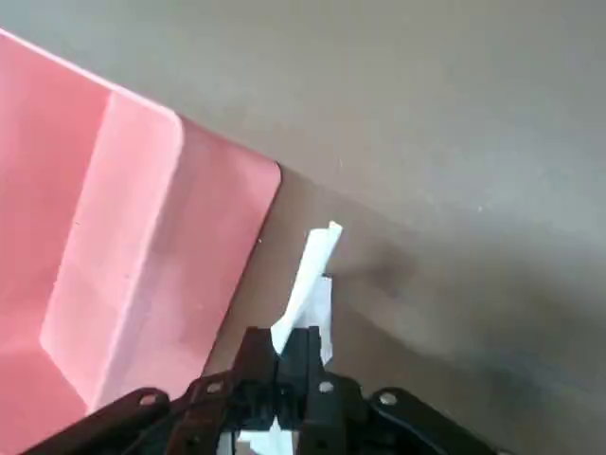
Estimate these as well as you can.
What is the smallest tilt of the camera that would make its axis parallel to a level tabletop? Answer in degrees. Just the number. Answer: 61
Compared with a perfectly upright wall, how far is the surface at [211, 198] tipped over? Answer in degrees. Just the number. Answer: 7
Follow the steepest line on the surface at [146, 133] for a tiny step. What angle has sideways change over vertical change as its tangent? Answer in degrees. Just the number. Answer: 90
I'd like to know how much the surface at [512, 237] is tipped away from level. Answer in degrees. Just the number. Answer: 0
